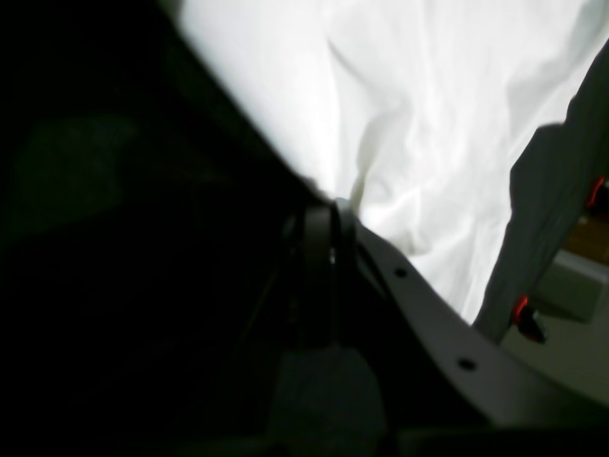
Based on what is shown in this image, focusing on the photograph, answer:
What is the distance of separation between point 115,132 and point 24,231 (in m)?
0.03

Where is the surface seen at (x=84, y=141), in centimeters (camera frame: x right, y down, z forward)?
(-4.4, -1.7, 7.3)

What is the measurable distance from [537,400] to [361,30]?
10.6cm

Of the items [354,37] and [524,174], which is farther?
[524,174]

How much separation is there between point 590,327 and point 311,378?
2.19m

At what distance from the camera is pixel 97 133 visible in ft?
0.24

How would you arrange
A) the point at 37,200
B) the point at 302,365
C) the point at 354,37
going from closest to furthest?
the point at 37,200 < the point at 354,37 < the point at 302,365

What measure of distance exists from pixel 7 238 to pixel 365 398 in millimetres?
216

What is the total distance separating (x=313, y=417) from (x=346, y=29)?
0.600 feet

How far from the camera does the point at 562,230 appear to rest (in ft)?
1.59

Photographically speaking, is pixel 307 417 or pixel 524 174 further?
pixel 524 174

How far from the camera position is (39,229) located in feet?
0.24

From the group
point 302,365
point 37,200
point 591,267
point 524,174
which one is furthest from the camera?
point 591,267

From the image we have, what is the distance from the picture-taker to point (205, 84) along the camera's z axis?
8.4cm

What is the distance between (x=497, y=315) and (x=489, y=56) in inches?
12.94

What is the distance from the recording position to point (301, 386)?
0.547 feet

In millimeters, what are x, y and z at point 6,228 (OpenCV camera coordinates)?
(-57, 0, 70)

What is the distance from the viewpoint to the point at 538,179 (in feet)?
1.02

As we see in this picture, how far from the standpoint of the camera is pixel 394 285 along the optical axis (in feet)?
0.25

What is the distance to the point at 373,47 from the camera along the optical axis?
111 millimetres

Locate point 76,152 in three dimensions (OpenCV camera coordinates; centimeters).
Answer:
(-4.6, -1.5, 7.3)

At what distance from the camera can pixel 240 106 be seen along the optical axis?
9.2 centimetres

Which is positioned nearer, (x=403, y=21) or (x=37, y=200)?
(x=37, y=200)
